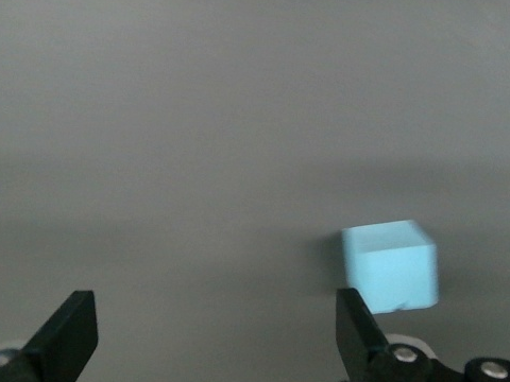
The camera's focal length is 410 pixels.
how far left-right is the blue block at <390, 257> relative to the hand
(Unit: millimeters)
right by 137
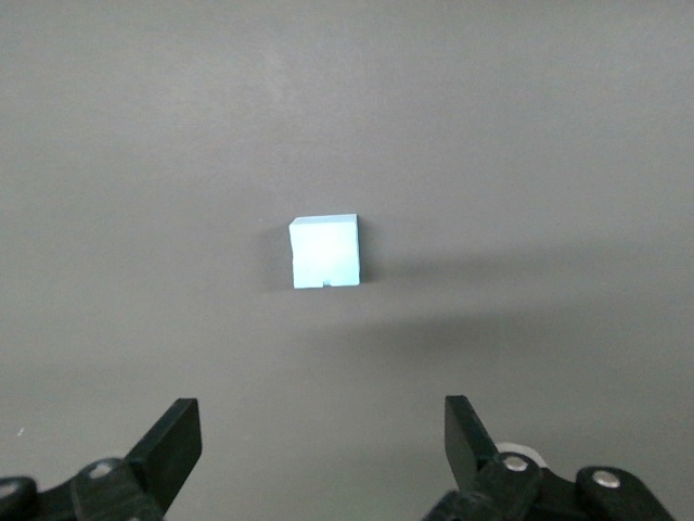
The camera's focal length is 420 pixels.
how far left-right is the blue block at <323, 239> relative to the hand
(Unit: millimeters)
left by 13
